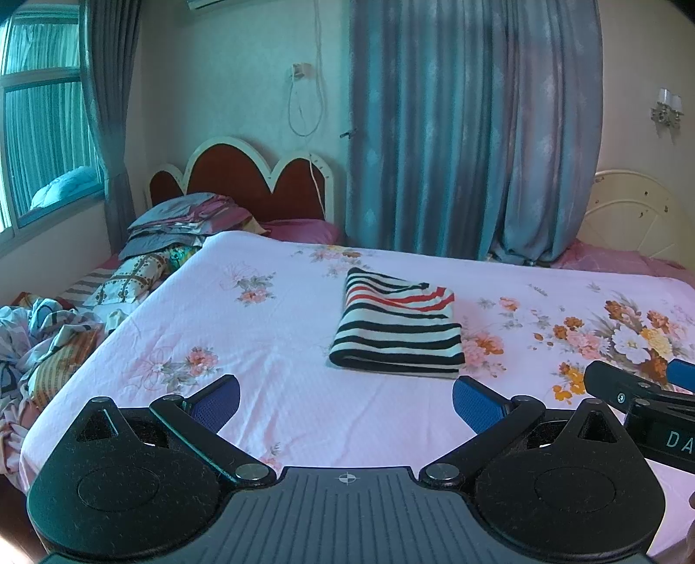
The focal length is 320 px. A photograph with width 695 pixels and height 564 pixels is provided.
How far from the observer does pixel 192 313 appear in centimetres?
64.7

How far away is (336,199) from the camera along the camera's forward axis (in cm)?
190.2

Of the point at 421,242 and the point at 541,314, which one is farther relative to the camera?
the point at 421,242

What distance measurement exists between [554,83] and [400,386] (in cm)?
187.9

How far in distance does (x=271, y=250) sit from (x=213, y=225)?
75.1 centimetres

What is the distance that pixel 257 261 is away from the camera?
2.725 feet

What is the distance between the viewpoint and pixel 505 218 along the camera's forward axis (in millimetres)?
1674

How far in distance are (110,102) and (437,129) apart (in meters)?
2.006

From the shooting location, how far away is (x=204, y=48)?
1.528 metres

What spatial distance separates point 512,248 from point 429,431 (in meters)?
1.615

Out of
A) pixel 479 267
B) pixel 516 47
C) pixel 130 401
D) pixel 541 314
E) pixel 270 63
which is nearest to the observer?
pixel 130 401

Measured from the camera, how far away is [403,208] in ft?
5.902

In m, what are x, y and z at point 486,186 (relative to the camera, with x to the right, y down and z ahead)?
(0.807, -0.652, 1.669)

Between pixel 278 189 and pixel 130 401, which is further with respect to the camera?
pixel 278 189

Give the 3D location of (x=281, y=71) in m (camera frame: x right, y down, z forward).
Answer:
(-0.390, -1.387, 1.589)

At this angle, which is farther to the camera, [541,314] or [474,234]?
[474,234]

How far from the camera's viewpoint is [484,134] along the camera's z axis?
1530mm

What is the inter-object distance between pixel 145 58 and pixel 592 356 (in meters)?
2.935

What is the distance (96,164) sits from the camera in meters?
1.564

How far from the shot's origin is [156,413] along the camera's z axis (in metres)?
0.083

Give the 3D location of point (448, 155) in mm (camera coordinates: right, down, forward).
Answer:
(573, -804, 1627)

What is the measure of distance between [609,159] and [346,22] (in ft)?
6.010

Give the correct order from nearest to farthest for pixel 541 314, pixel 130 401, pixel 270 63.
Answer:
pixel 130 401
pixel 541 314
pixel 270 63
